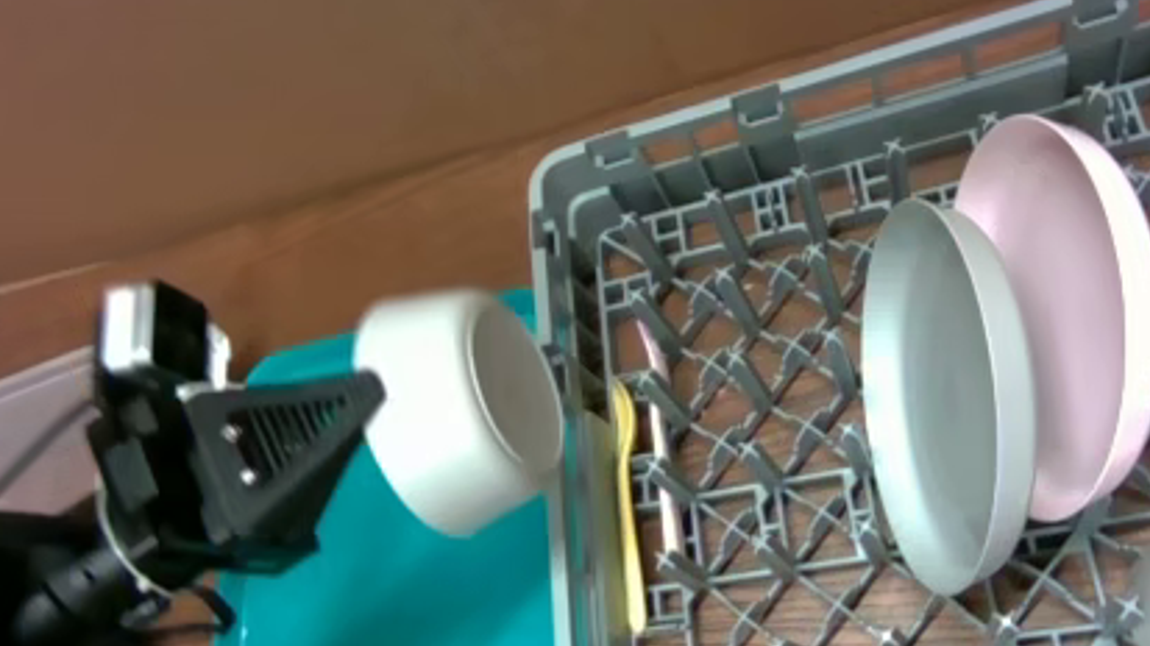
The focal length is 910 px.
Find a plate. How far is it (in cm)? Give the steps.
Pixel: (948, 352)
Opposite edges: (937, 208), (960, 591)
Size in pixels = √((960 - 937)² + (591 - 208)²) = 384 px
True size ≈ 17.3 cm
Distance from the camera = focal length · true size / size in pixels = 910 · 17.3 / 384 = 41.0 cm
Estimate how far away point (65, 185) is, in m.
0.779
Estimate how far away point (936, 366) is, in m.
0.452
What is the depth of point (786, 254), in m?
0.599
